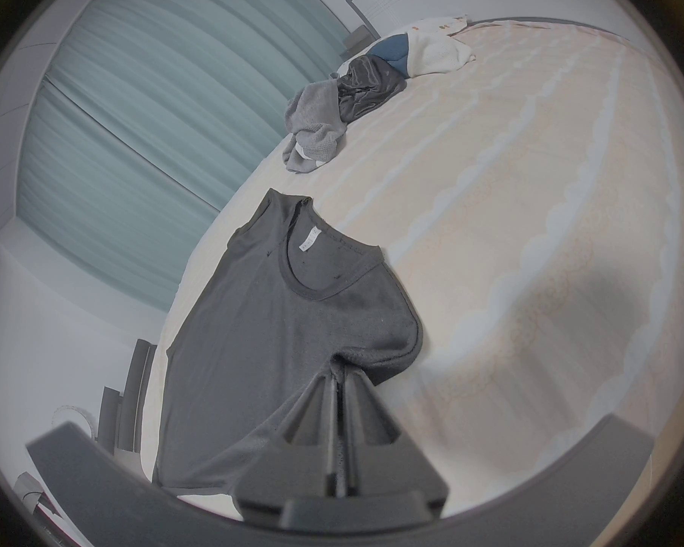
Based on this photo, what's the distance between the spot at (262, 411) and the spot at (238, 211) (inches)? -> I'd say 27.2 in.
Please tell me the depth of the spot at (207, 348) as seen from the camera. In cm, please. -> Roughly 26.0 cm from the viewpoint.
